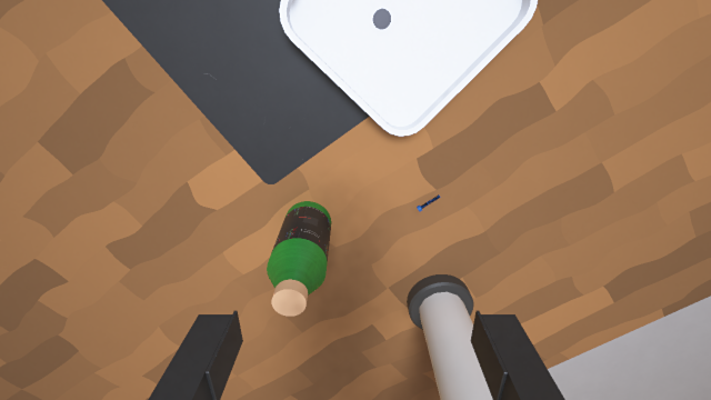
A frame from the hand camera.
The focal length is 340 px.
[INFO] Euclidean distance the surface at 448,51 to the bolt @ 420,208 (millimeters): 177
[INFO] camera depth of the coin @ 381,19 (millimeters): 329
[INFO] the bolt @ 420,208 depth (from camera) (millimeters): 412
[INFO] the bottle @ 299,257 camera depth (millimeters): 314
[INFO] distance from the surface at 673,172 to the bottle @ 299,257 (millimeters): 455
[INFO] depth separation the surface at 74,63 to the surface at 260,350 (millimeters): 171
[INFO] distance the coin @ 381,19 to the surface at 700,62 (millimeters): 341
